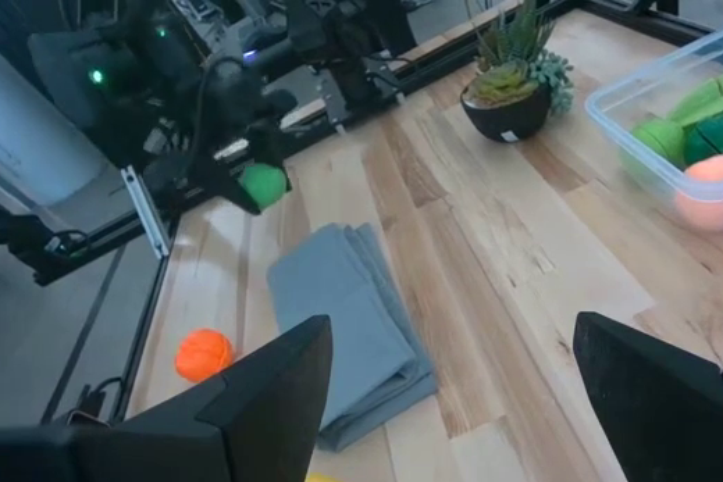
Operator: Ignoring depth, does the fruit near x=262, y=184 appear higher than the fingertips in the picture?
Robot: Yes.
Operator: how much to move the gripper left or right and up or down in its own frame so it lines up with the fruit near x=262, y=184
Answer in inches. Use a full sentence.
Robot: The sideways and vertical offset from the gripper's axis to the fruit near x=262, y=184 is 6.8 inches to the left and 1.8 inches down.
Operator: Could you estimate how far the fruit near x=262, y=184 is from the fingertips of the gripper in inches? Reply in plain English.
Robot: Straight-line range from the fingertips to the fruit near x=262, y=184: 16.6 inches.
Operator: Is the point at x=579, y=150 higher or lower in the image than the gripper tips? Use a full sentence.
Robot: In the image, the point at x=579, y=150 appears higher than the gripper tips.
